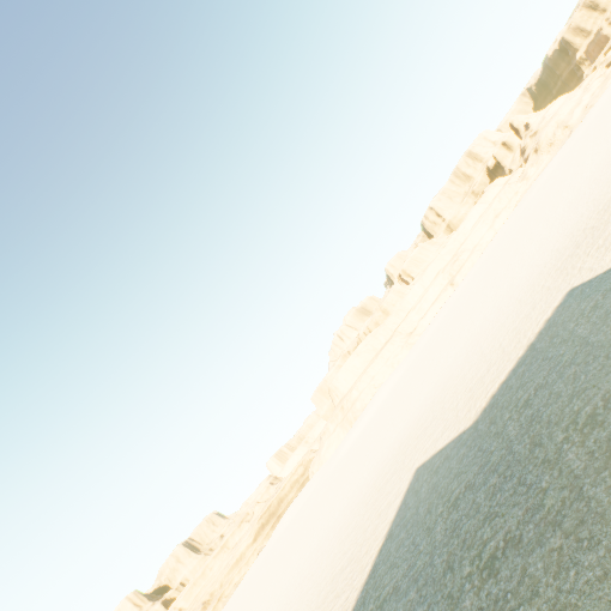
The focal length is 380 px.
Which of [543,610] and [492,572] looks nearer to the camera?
[543,610]

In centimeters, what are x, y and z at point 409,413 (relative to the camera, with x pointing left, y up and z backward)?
(-832, -856, -3051)

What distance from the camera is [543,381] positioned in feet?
38.4

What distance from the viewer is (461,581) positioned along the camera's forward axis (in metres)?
8.68

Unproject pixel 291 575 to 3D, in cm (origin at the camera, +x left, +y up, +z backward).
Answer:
(95, -2054, -2986)

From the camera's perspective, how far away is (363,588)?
14003 mm

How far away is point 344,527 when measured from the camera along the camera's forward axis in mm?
24020

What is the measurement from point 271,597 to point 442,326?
38584 mm

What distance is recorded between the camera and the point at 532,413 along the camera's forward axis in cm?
1093

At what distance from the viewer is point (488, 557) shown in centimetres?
837

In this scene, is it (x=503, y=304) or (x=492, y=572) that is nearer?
(x=492, y=572)

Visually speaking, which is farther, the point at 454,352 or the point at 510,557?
the point at 454,352

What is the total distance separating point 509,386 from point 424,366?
29439 mm

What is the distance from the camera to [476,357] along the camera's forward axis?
22.2 m

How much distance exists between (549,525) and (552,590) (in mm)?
1305

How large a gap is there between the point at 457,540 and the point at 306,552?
82.1 feet

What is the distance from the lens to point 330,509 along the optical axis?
34.8 meters

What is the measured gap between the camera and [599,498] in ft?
21.5

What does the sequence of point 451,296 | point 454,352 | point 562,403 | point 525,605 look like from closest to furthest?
point 525,605 → point 562,403 → point 454,352 → point 451,296

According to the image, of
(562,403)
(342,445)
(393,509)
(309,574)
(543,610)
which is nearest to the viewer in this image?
(543,610)

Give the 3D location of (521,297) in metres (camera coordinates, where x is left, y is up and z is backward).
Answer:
(-12.54, 0.47, -21.84)

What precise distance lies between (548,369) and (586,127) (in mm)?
68026

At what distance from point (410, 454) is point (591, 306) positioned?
494 inches
